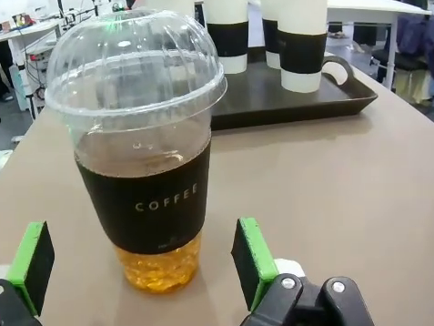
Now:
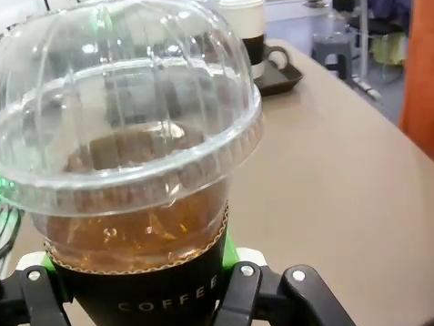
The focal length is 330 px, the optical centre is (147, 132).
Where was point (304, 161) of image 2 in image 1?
[399, 220]
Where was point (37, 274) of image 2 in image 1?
on the gripper
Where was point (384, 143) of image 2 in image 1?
out of view
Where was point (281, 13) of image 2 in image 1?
hidden
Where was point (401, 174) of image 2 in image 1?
out of view
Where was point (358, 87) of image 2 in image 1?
hidden
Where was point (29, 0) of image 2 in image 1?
out of view
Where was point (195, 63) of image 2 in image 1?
moved
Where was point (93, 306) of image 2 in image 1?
on the gripper
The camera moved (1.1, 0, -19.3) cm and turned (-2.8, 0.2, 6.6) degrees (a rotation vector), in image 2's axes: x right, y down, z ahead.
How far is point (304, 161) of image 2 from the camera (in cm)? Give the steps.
In image 1: (399, 220)
Lens distortion: too large to triangulate
Depth by eye ≈ 41.7 cm
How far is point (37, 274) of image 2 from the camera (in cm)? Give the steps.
In image 1: it moves with the camera, so can't triangulate
Depth by eye ≈ 10.1 cm
